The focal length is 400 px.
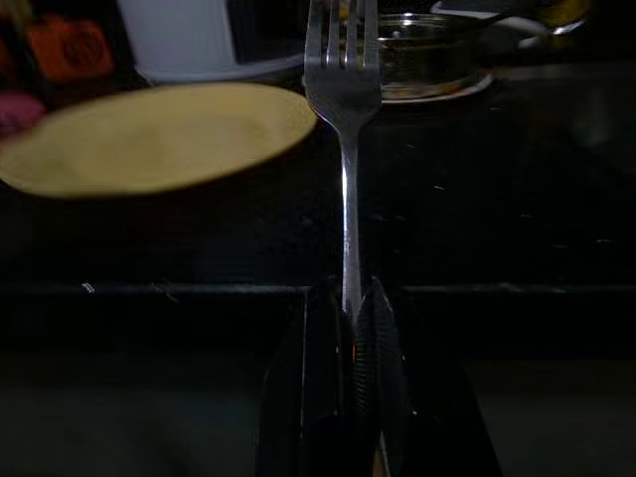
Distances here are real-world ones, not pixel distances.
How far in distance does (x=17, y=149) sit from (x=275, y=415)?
0.303 meters

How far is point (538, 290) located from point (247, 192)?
15.7cm

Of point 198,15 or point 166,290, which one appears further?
point 198,15

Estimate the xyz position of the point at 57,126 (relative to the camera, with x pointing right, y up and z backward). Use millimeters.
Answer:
(-206, 81, -316)

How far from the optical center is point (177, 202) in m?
0.232

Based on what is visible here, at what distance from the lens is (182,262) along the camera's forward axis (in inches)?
7.26

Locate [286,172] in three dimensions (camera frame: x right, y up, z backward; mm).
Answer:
(-21, 37, -259)

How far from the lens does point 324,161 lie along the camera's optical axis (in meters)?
0.273

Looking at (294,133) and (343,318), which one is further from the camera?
(294,133)

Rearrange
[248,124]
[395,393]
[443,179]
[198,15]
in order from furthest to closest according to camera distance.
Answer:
[198,15] → [248,124] → [443,179] → [395,393]

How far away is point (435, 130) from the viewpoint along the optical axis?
31.5 cm

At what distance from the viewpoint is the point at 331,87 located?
0.466 feet

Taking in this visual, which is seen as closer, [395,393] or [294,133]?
[395,393]

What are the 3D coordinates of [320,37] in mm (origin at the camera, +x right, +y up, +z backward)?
(1, 71, -149)

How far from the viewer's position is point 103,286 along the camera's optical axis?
175 mm

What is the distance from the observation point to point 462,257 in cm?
17.8

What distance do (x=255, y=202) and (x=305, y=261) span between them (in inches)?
2.46

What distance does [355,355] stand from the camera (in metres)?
0.086

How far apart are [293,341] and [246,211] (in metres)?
0.148

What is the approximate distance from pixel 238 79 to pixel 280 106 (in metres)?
0.152

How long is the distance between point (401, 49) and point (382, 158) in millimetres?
139

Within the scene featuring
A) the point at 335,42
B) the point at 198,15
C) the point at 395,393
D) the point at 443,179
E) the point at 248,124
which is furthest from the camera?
the point at 198,15

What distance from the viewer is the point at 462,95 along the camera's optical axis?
0.368 meters
